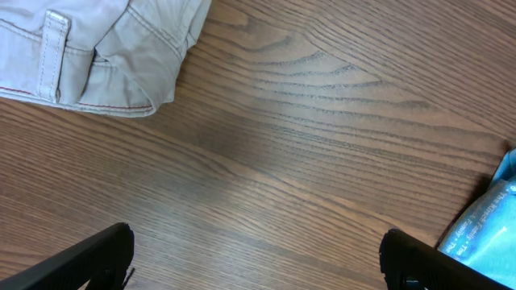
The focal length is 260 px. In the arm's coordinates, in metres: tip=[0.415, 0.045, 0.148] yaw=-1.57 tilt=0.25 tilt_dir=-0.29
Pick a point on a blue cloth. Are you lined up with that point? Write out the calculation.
Blue cloth: at (479, 241)
Spot straight below the gripper: (246, 146)
Gap right in the picture ≈ 0.236 m
Gap up in the picture ≈ -0.097 m
Picture right, in the arm's axes = (cos(yaw), sin(yaw)) = (cos(-1.57), sin(-1.57)) = (0.001, -1.000)
Picture up, in the arm's axes = (-sin(yaw), cos(yaw)) = (1.000, 0.001)
Move = gap right × picture right + gap up × picture up = 0.236 × (0.001, -1.000) + (-0.097) × (1.000, 0.001) = (-0.097, -0.236) m
New position = tip + move = (0.415, 0.045) + (-0.097, -0.236) = (0.318, -0.191) m
Distance to move = √((-0.097)² + (-0.236)²) = 0.255 m
Lined up (within 0.02 m)? 0.255 ≥ 0.02, so no
